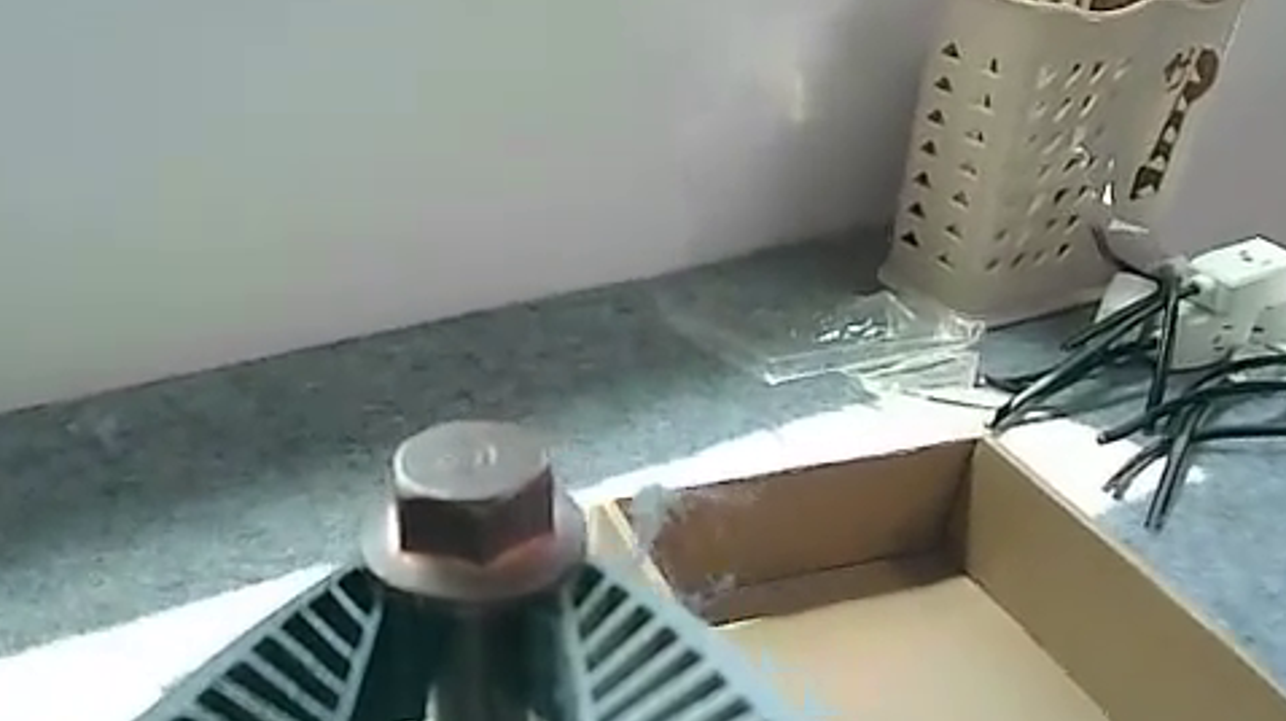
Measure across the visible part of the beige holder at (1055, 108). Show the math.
Real span ≈ 15.2 cm
Edge pixels: (1009, 322), (1095, 11)
Span in pixels = √((1095 − 1009)² + (322 − 11)²) = 323 px
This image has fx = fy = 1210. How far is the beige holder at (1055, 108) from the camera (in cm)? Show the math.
Depth = focal length × real span ÷ span in pixels = 1210 × 15.2 ÷ 323 = 56.9 cm
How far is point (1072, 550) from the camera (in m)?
0.38
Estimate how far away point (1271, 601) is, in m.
0.43
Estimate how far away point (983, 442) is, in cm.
41.6
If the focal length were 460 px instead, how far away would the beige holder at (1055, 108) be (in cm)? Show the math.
Depth = focal length × real span ÷ span in pixels = 460 × 15.2 ÷ 323 = 21.6 cm
